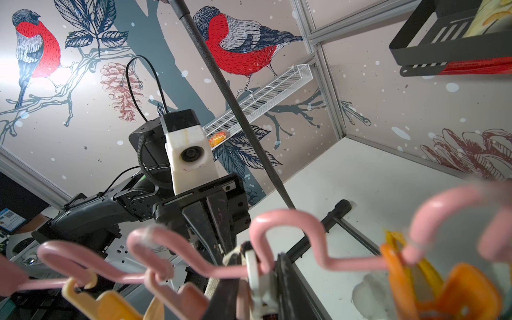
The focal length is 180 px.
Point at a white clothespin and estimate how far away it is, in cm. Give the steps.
Position in the image: (264, 284)
Opposite edges: (249, 285), (276, 282)
Span in pixels = √((276 - 249)² + (285 - 282)²) = 27 px
Real span ≈ 1.2 cm
Depth = focal length · real span / span in pixels = 180 · 1.2 / 27 = 8.0 cm
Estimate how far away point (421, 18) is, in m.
0.326
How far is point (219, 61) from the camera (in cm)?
63.5
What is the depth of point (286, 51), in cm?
68.9
